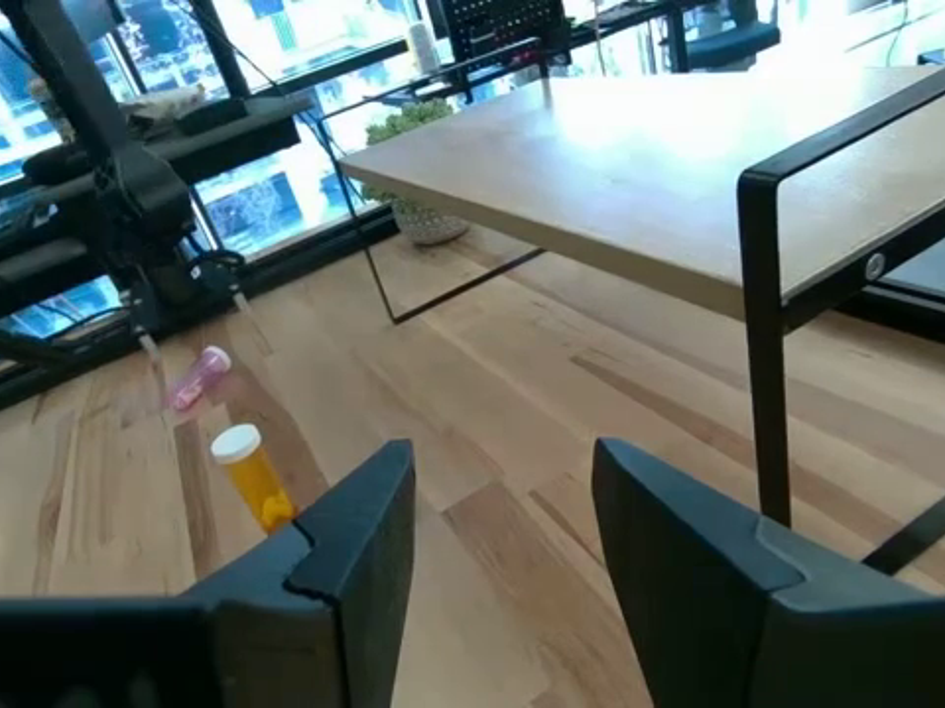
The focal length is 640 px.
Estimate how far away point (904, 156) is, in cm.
20.7
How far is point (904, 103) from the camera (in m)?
0.161
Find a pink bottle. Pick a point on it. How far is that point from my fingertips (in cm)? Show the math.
Where the fingertips would meet: at (515, 463), depth ≈ 10.9 cm
Pink bottle: at (211, 366), depth ≈ 56.2 cm
Ahead = object depth - fingertip depth = 56.2 - 10.9 = 45.3 cm
Right of the fingertips ≈ -22.4 cm
Down from the fingertips ≈ -0.8 cm
Distance = √(ahead² + right² + down²) = √(45.3² + (-22.4)² + (-0.8)²) = 50.5 cm
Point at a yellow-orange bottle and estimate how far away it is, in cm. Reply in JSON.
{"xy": [237, 449], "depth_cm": 34.3}
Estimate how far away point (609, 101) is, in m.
0.395
